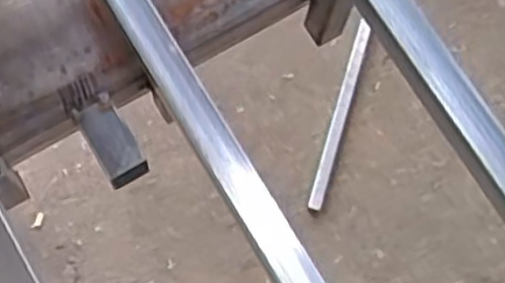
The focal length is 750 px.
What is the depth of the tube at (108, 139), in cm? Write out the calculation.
Opposite edges: (90, 104), (134, 182)
Physical span ≈ 5.4 cm
Span in pixels = √((134 − 90)² + (182 − 104)²) = 90 px
Depth = focal length × physical span / span in pixels = 750 × 5.4 / 90 = 45.0 cm
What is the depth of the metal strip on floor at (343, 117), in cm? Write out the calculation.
Opposite edges: (367, 23), (313, 215)
Physical span ≈ 33.9 cm
Span in pixels = √((367 − 313)² + (215 − 23)²) = 199 px
Depth = focal length × physical span / span in pixels = 750 × 33.9 / 199 = 127.8 cm
